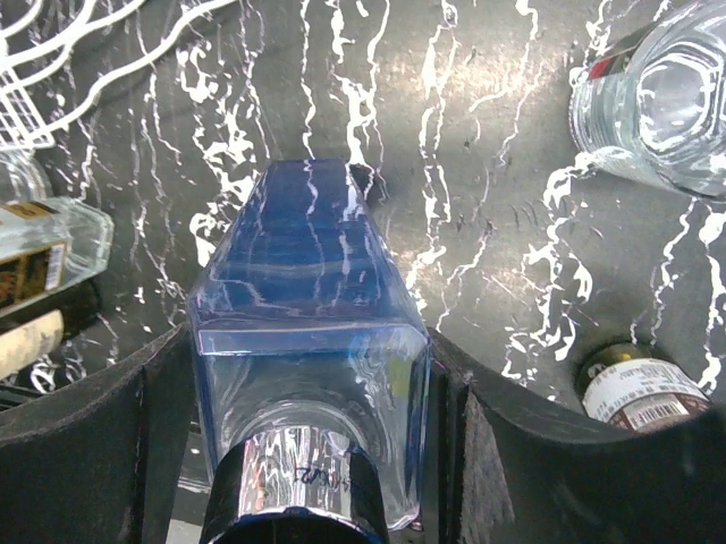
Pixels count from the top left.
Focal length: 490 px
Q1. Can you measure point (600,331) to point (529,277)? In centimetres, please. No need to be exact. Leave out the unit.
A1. 7

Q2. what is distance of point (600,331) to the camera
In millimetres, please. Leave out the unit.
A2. 389

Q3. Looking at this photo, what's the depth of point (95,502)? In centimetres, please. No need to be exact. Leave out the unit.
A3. 8

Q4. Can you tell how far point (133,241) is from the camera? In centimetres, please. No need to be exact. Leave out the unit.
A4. 44

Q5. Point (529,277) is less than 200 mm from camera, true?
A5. No.

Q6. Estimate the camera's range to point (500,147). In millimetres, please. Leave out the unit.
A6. 364

